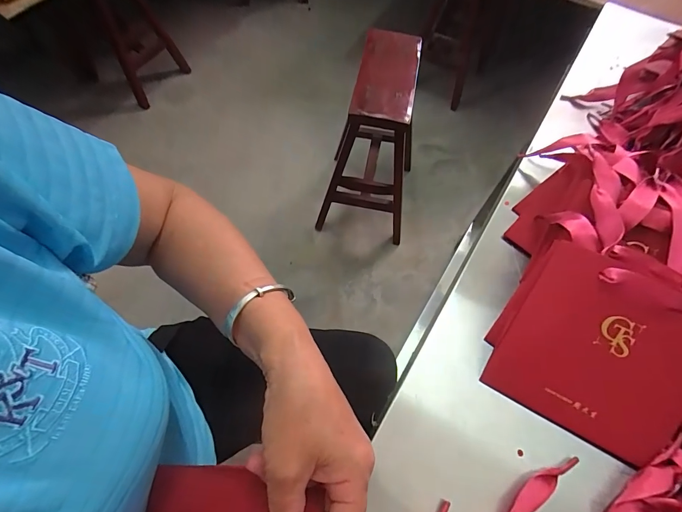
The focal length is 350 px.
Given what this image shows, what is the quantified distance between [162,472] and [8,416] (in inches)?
5.93

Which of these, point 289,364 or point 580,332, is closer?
point 289,364

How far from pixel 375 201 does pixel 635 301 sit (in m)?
0.960

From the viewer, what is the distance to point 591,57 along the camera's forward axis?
21.77 inches

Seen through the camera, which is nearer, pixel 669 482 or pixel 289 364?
pixel 289 364

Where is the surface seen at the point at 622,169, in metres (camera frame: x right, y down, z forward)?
(0.279, -0.085, 0.349)

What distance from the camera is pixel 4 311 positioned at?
0.164 metres

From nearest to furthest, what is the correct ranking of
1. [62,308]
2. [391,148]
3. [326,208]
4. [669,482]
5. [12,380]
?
[12,380]
[62,308]
[669,482]
[326,208]
[391,148]

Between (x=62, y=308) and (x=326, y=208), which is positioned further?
(x=326, y=208)

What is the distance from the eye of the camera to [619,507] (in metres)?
0.264

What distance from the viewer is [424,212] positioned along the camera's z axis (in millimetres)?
1358

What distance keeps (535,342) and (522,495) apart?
11.8 cm

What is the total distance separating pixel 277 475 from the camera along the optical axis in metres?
0.201

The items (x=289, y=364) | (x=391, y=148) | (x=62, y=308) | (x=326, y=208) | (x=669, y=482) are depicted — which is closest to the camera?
(x=62, y=308)

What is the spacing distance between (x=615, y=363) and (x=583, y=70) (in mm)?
490

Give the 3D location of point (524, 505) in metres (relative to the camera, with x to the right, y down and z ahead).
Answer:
(0.140, 0.191, 0.269)

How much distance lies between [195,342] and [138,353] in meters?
0.293

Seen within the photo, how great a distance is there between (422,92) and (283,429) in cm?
192.2

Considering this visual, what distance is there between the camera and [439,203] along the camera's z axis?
1343mm

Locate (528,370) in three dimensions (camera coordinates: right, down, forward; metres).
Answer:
(0.161, 0.098, 0.302)

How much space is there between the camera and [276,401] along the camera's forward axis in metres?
0.216

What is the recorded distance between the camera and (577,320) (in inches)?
11.39

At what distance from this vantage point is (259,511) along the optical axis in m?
0.234
